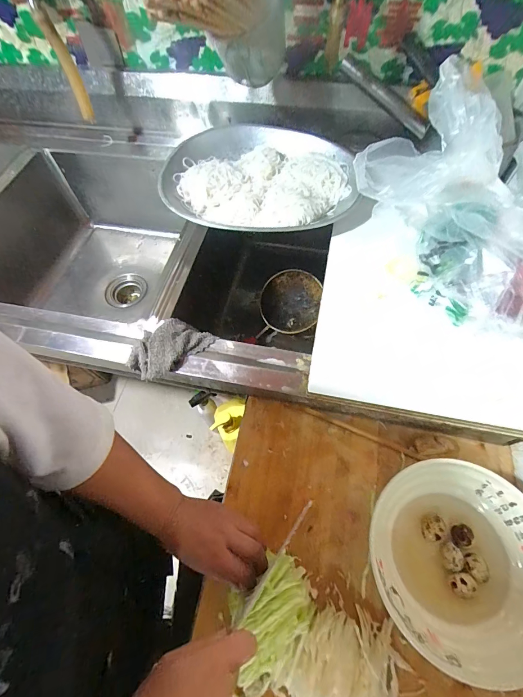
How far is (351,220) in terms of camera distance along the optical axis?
1.820 feet

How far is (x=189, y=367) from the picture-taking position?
1.613 ft

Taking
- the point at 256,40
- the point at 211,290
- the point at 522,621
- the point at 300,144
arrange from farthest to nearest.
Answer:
the point at 211,290, the point at 300,144, the point at 256,40, the point at 522,621

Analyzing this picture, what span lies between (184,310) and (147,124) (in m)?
0.459

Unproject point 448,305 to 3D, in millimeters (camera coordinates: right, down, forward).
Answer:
(267, -61, 462)

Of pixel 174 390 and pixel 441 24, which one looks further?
pixel 174 390

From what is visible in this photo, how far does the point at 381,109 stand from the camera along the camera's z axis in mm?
663

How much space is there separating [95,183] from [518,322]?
0.999 m

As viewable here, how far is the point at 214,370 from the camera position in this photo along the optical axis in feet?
1.594

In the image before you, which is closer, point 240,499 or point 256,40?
point 240,499

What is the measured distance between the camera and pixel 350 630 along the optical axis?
0.360 metres

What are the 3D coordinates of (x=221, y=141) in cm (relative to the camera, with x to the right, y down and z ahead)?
(-8.3, -43.4, 67.9)

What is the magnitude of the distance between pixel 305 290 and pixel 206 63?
0.555 metres

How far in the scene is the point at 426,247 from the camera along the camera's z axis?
45.9cm

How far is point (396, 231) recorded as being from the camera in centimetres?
47.8

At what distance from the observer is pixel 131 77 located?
0.712m

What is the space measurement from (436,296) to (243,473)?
37.9 cm

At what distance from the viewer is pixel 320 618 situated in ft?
1.220

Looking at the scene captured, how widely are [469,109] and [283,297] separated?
546mm

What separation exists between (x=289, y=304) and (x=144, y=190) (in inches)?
19.59

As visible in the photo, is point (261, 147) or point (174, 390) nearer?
point (261, 147)

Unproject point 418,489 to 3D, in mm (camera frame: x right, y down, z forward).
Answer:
(197, 178, 407)

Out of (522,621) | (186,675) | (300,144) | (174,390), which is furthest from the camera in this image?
(174,390)
